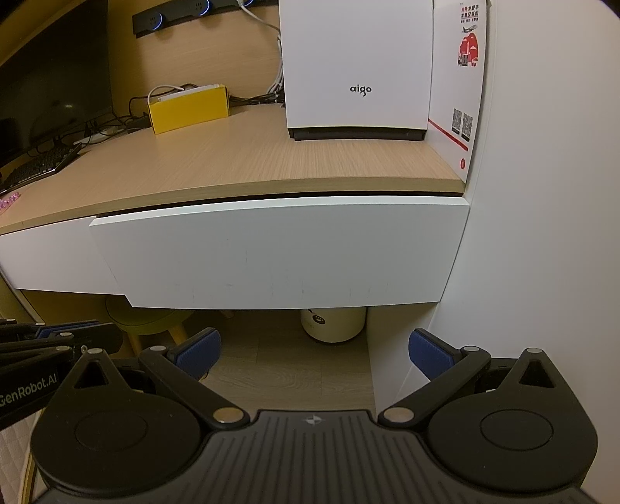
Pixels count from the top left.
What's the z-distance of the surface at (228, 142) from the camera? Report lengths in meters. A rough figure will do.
~0.42 m.

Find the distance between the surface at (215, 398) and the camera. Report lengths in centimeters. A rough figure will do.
~6 cm.

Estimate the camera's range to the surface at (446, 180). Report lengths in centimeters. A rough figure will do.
~28 cm.

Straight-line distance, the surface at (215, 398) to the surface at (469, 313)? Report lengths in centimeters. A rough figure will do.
~31 cm.

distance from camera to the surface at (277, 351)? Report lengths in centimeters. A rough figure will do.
~102 cm.

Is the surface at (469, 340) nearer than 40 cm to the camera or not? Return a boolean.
True

